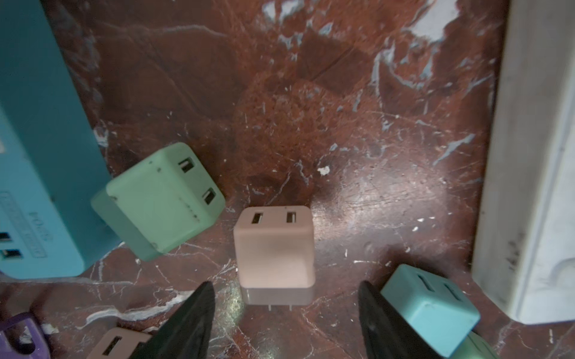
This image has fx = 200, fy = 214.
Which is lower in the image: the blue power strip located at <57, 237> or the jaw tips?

The jaw tips

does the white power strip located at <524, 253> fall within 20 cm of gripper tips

Yes

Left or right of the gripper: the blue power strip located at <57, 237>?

Left

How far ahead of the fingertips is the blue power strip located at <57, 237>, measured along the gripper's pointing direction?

0.5 in

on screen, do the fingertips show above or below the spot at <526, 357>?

Above

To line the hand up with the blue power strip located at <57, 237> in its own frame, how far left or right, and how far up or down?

Left by 4.3 in, up by 0.8 in

